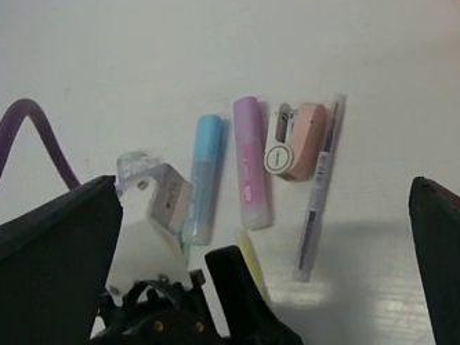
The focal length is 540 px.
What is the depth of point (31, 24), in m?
0.78
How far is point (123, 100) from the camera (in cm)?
60.2
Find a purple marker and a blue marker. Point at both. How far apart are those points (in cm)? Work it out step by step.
Purple marker: pixel (246, 109), depth ≈ 48.1 cm
Blue marker: pixel (209, 130), depth ≈ 49.5 cm
Difference across the image ≈ 4.0 cm
Depth difference = 49.5 − 48.1 = 1.4 cm
Distance = √(difference across the image² + depth difference²) = √(4.0² + 1.4²) = 4.2 cm
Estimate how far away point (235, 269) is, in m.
0.32
